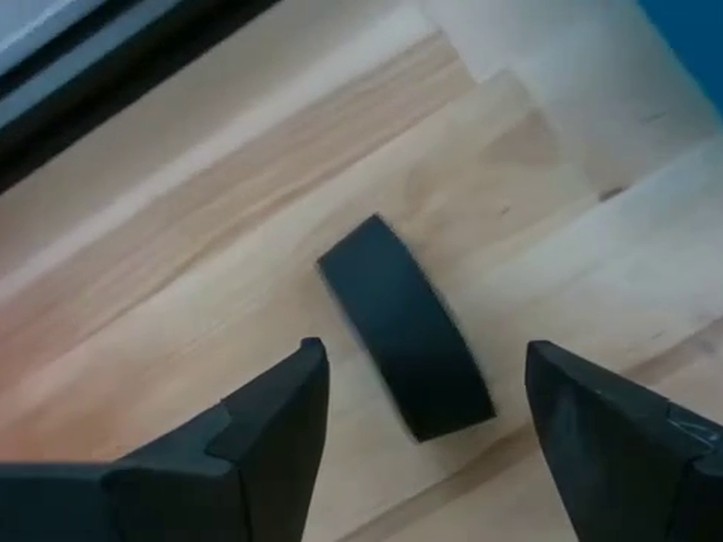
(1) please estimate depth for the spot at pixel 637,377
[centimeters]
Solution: 11.4 centimeters.
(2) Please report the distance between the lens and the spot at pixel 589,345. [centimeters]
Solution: Maybe 11.7 centimeters.
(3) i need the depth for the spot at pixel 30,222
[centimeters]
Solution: It's about 14.7 centimeters away.
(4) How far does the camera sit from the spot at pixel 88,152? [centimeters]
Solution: 14.6 centimeters, roughly.
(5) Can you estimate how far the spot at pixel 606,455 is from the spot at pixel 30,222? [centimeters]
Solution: About 16.0 centimeters apart.
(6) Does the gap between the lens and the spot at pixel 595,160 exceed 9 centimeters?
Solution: yes
